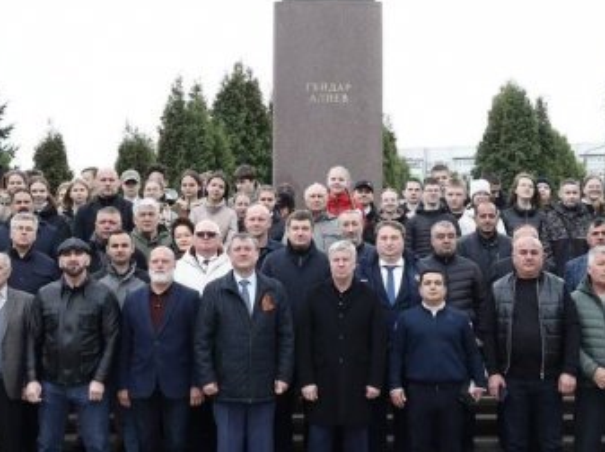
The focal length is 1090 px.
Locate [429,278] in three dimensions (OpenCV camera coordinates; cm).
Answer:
(79, 32, 683)

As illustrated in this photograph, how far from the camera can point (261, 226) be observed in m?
7.73

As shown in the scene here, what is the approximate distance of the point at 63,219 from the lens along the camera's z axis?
9.37 meters

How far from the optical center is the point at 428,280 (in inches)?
269

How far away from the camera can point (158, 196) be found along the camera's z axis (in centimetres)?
965

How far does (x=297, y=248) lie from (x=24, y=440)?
7.80 feet

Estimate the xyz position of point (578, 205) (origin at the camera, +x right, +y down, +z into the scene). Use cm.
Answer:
(234, -18, 923)

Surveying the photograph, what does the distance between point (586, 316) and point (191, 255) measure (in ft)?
8.55

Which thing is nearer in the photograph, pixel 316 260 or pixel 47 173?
pixel 316 260

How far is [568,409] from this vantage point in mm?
8403

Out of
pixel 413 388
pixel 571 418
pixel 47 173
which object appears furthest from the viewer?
pixel 47 173

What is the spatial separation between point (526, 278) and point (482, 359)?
0.59 meters

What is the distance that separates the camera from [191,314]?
23.0ft

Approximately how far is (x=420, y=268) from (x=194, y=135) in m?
16.8

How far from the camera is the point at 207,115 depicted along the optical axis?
2436 cm

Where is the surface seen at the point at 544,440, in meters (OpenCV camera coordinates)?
(1.51, 1.33, 6.98)

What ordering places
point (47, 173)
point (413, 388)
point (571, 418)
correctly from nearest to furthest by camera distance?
1. point (413, 388)
2. point (571, 418)
3. point (47, 173)

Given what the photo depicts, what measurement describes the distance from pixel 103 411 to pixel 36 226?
62.1 inches

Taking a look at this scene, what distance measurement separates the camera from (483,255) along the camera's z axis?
26.7 feet

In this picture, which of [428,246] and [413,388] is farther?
[428,246]

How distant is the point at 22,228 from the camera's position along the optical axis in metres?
7.49

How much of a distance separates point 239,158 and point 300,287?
18180 mm
